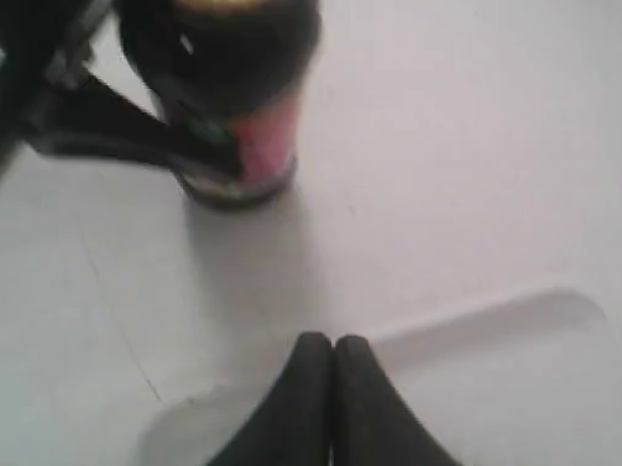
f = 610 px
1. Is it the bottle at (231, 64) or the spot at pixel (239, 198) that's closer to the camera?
The bottle at (231, 64)
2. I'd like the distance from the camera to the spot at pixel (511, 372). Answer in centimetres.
32.0 centimeters
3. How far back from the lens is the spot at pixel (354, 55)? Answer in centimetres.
37.1 centimeters
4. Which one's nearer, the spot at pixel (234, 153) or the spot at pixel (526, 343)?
The spot at pixel (234, 153)
